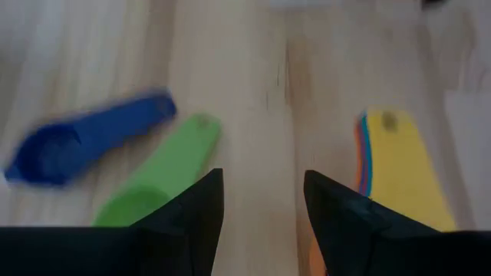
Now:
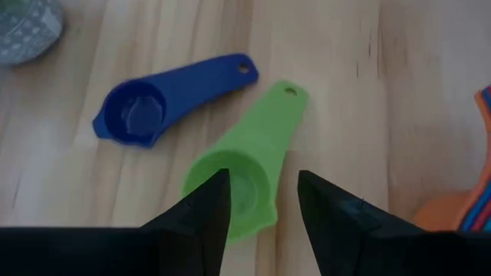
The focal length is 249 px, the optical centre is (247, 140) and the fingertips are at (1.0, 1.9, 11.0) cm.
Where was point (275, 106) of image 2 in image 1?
[188, 139]
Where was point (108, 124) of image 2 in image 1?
[22, 168]
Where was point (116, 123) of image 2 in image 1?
[31, 166]
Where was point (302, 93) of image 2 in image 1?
[216, 124]
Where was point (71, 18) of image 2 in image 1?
out of view
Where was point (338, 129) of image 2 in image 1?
[248, 158]
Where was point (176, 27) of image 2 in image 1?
[99, 64]
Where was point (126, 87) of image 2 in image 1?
[44, 130]
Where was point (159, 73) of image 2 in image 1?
[81, 116]
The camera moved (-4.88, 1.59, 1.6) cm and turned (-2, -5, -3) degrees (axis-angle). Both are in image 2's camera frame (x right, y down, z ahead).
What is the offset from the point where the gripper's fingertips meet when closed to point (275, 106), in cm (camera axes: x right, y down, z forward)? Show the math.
Match in image 1: (188, 139)
Lens distortion: small
Corrected for the turn = (188, 139) rotated by (2, 5, 3) degrees = (211, 128)
Shift in x = 211 - 275 = -64 px
Pixels from centre = 211 - 247 = -36 px
Depth = (focal length * move right - pixels from centre * move ahead) / shift = (249 * (-4.88) - (-36) * 1.6) / (-64) = (-1215.12 - (-57.6)) / (-64) = -1157.52 / (-64) = 18.1 cm
Right of the camera = (x - centre x) * depth / focal length = (275 - 247) * 18.1 / 249 = 2.0 cm
Down from the camera = (y - centre y) * depth / focal length = (106 - 140) * 18.1 / 249 = -2.5 cm
From the fingertips = (right, down, depth) - fingertips = (2.0, -2.5, 18.1) - (1.0, 1.9, 11.0) = (1.0, -4.4, 7.1) cm
Between the fingers? no
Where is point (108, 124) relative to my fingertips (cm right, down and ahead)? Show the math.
Match in image 1: (22, 168)
Lens distortion: small
Corrected for the turn = (22, 168) rotated by (2, 5, 3) degrees = (58, 147)
Shift in x = 58 - 108 = -50 px
Pixels from centre = 58 - 247 = -189 px
Depth = (focal length * move right - pixels from centre * move ahead) / shift = (249 * (-4.88) - (-189) * 1.6) / (-50) = (-1215.12 - (-302.4)) / (-50) = -912.72 / (-50) = 18.3 cm
Right of the camera = (x - centre x) * depth / focal length = (108 - 247) * 18.3 / 249 = -10.2 cm
Down from the camera = (y - centre y) * depth / focal length = (124 - 140) * 18.3 / 249 = -1.2 cm
From the fingertips = (right, down, depth) - fingertips = (-10.2, -1.2, 18.3) - (1.0, 1.9, 11.0) = (-11.2, -3.1, 7.3) cm
Between the fingers? no
